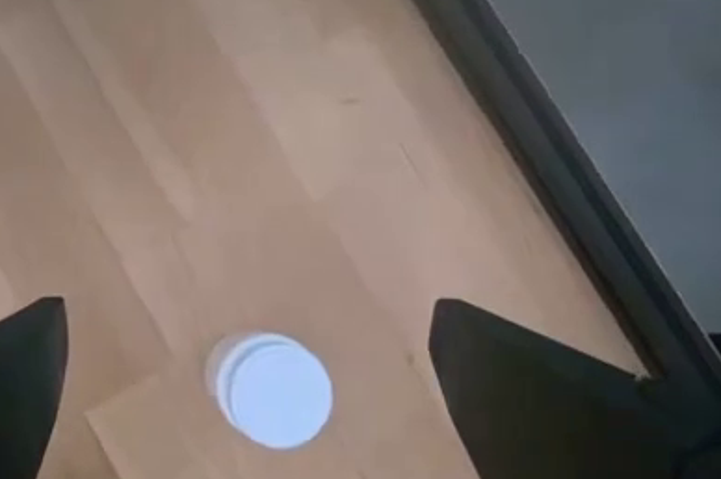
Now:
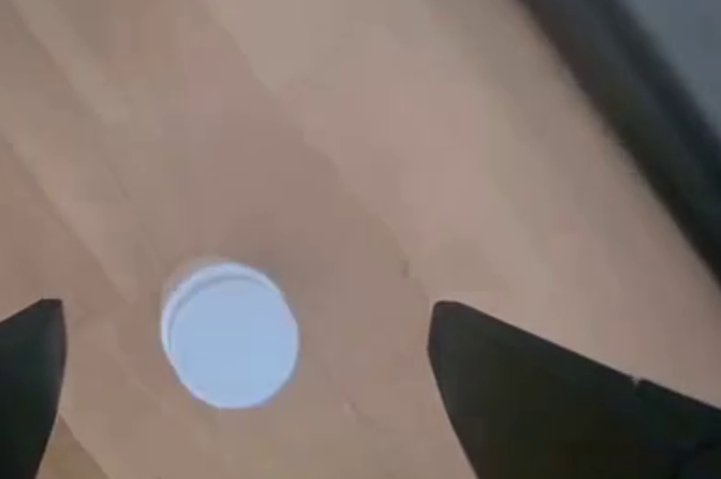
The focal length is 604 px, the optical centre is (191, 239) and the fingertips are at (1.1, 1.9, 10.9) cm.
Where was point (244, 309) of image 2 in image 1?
[290, 372]
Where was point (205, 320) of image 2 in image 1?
[258, 380]
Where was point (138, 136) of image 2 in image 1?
[204, 225]
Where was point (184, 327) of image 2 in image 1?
[241, 386]
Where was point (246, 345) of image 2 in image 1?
[289, 399]
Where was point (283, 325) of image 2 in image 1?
[319, 387]
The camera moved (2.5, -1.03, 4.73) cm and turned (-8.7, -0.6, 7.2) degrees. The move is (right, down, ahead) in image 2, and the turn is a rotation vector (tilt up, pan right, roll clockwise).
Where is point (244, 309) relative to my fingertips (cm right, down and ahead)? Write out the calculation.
Match in image 1: (290, 372)
Lens distortion: small
With the camera's turn undone = (290, 372) rotated by (8.7, 0.6, -7.2) degrees = (304, 265)
Disparity in x = 304 - 244 = 60 px
Pixels from centre = 304 - 191 = 113 px
Depth = (focal length · move right - pixels from centre · move ahead) / disparity = (604 · 2.5 - 113 · 4.73) / 60 = (1510 - 534.49) / 60 = 975.51 / 60 = 16.3 cm
Right of the camera = (x - centre x) · depth / focal length = (244 - 191) · 16.3 / 604 = 1.4 cm
Down from the camera = (y - centre y) · depth / focal length = (309 - 239) · 16.3 / 604 = 1.9 cm
From the fingertips = (right, down, depth) - fingertips = (1.4, 1.9, 16.3) - (1.1, 1.9, 10.9) = (0.3, 0.0, 5.4) cm
If I closed now, would that point be between the fingertips? no
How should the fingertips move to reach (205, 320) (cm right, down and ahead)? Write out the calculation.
Match in image 1: (258, 380)
Lens distortion: small
With the camera's turn undone = (258, 380) rotated by (8.7, 0.6, -7.2) degrees = (274, 277)
Disparity in x = 274 - 205 = 69 px
Pixels from centre = 274 - 191 = 83 px
Depth = (focal length · move right - pixels from centre · move ahead) / disparity = (604 · 2.5 - 83 · 4.73) / 69 = (1510 - 392.59) / 69 = 1117.41 / 69 = 16.2 cm
Right of the camera = (x - centre x) · depth / focal length = (205 - 191) · 16.2 / 604 = 0.4 cm
Down from the camera = (y - centre y) · depth / focal length = (320 - 239) · 16.2 / 604 = 2.2 cm
From the fingertips = (right, down, depth) - fingertips = (0.4, 2.2, 16.2) - (1.1, 1.9, 10.9) = (-0.7, 0.3, 5.3) cm
If I closed now, would that point be between the fingertips? no
